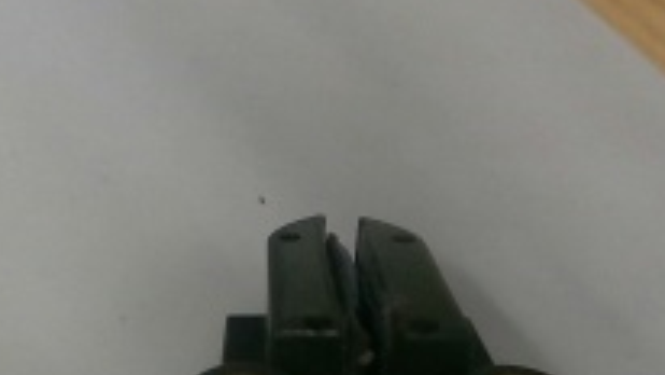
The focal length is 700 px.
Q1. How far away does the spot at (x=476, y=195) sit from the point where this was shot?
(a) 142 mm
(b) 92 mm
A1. a

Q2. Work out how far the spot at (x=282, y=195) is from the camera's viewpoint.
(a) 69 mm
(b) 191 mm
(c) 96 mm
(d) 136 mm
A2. d

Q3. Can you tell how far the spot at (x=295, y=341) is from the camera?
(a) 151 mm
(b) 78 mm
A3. b

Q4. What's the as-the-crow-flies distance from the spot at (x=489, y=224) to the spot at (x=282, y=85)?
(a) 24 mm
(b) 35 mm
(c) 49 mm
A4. c

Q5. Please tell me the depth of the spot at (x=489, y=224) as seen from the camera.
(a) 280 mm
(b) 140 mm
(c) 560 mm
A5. b

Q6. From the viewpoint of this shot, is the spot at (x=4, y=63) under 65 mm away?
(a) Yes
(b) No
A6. b

